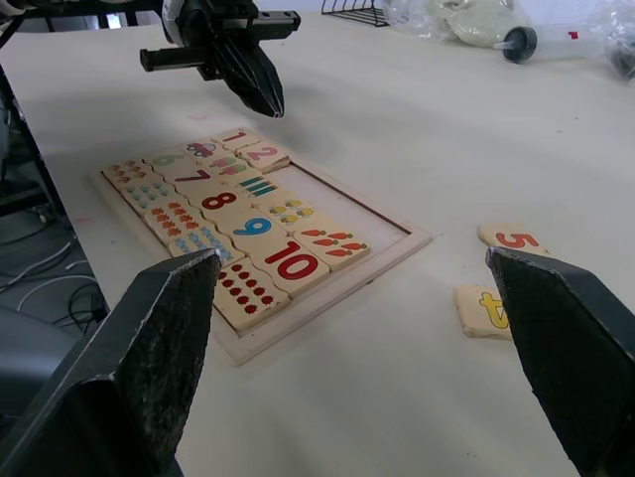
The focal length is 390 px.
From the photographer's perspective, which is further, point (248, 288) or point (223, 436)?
point (248, 288)

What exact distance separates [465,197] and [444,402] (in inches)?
6.05

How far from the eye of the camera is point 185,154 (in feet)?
0.97

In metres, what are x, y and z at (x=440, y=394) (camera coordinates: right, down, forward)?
(0.047, 0.059, 0.144)

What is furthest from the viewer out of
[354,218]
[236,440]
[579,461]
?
[354,218]

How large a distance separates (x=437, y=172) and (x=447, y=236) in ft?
0.25

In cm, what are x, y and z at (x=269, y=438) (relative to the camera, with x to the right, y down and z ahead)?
(-1.6, 6.9, 13.1)

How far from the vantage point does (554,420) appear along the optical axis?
0.247 feet

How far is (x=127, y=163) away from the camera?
0.929ft

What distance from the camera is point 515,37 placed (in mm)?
525

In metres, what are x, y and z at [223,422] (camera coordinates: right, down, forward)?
(-0.032, 0.065, 0.135)

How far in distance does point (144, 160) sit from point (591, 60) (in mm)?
649

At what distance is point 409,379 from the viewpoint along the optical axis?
5.88 inches

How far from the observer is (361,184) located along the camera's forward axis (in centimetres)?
26.8

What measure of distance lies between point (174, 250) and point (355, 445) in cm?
13.1

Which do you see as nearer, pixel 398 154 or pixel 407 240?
pixel 407 240

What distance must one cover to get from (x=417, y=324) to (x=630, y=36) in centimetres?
57.7

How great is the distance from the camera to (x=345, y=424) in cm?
13.5

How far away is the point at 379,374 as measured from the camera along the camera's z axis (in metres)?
0.15

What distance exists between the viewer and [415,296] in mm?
184

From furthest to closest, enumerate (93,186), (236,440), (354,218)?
(93,186) → (354,218) → (236,440)

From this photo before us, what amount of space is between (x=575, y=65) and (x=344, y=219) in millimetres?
534

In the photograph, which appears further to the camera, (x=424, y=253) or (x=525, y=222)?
(x=525, y=222)
